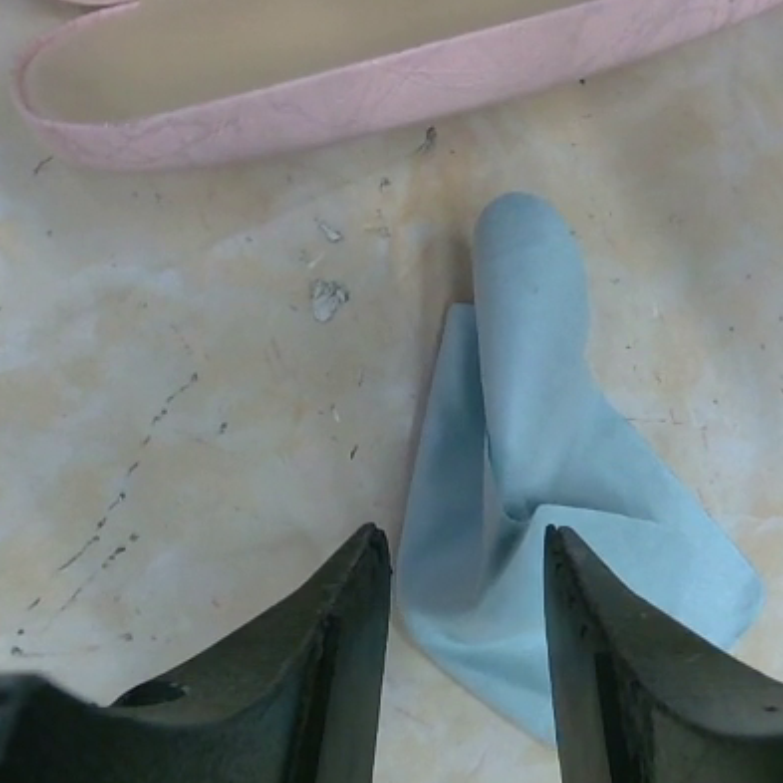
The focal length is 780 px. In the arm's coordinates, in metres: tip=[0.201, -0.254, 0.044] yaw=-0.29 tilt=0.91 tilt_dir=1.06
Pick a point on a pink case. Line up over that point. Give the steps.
Pink case: at (489, 66)
Where the gripper would land: (438, 534)
Error right in the picture ≈ -0.002 m
Error up in the picture ≈ 0.081 m
Picture right, in the arm's axes = (cos(yaw), sin(yaw)) = (cos(-0.29), sin(-0.29)) = (0.958, -0.286)
Picture up, in the arm's axes = (-sin(yaw), cos(yaw)) = (0.286, 0.958)
Move = error right × picture right + error up × picture up = -0.002 × (0.958, -0.286) + 0.081 × (0.286, 0.958) = (0.021, 0.078) m
Target = tip + move = (0.201, -0.254) + (0.021, 0.078) = (0.222, -0.176) m
Distance to move = √(0.021² + 0.078²) = 0.081 m
Already lined up (within 0.02 m)? 0.081 ≥ 0.02, so no
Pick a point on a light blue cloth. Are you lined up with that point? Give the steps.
Light blue cloth: at (524, 451)
Where the gripper would land: (438, 534)
Error right in the picture ≈ 0.015 m
Error up in the picture ≈ 0.018 m
Picture right, in the arm's axes = (cos(yaw), sin(yaw)) = (cos(-0.29), sin(-0.29)) = (0.958, -0.286)
Picture up, in the arm's axes = (-sin(yaw), cos(yaw)) = (0.286, 0.958)
Move = error right × picture right + error up × picture up = 0.015 × (0.958, -0.286) + 0.018 × (0.286, 0.958) = (0.020, 0.013) m
Target = tip + move = (0.201, -0.254) + (0.020, 0.013) = (0.221, -0.241) m
Distance to move = √(0.020² + 0.013²) = 0.024 m
Lined up (within 0.02 m)? 0.024 ≥ 0.02, so no
